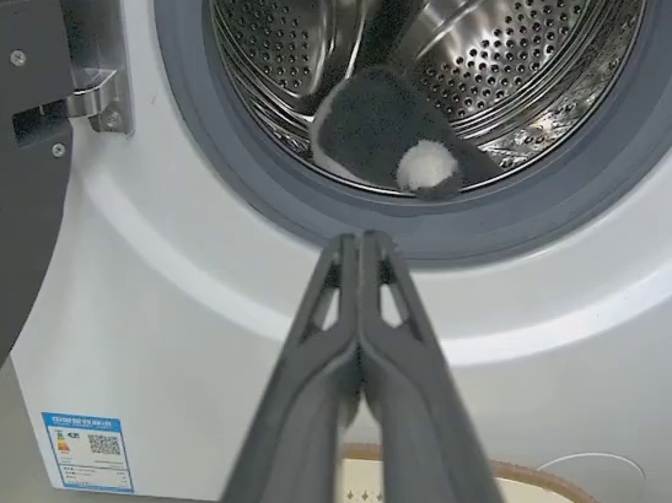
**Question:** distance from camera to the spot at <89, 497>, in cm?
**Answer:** approx. 61.8 cm

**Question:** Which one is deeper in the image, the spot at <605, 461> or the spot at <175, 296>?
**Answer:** the spot at <605, 461>

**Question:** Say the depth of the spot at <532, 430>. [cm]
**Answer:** approx. 51.1 cm

